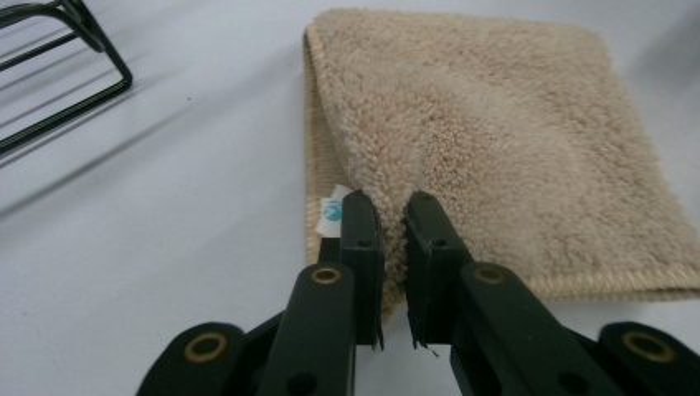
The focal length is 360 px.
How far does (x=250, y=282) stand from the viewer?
0.422ft

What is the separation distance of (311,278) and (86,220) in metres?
0.112

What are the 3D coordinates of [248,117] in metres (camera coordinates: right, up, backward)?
(-0.044, 0.035, -0.156)

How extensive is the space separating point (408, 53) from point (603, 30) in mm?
135

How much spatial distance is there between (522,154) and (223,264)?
110 mm

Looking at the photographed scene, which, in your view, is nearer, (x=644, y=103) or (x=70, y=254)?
(x=70, y=254)

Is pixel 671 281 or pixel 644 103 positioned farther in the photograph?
pixel 644 103

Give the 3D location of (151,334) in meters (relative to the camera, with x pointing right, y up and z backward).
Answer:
(-0.067, -0.046, -0.120)

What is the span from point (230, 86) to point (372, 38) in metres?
0.069

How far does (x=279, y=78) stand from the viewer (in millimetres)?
165

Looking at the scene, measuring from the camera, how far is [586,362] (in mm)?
47

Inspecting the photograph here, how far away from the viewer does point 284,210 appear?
0.140 m

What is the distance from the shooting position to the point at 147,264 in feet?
0.422

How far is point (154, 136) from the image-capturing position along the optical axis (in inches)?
5.87

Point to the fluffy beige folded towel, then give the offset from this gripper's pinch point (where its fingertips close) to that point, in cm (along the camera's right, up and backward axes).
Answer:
[486, 141], offset (3.4, 2.5, -0.2)

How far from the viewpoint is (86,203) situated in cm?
13.6

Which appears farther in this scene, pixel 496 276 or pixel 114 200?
pixel 114 200

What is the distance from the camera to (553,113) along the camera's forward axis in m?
0.130
